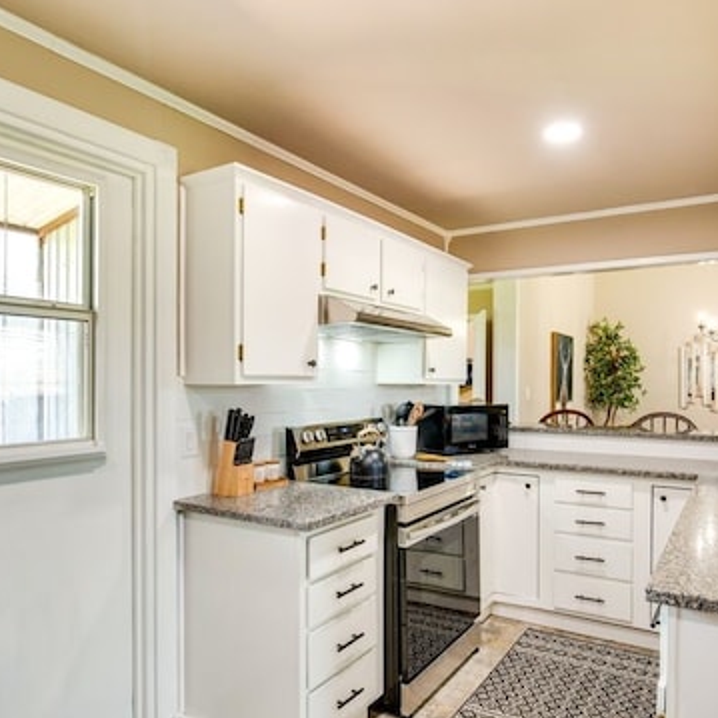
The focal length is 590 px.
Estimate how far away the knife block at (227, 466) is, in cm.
228.9
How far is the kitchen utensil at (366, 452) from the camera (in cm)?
269.9
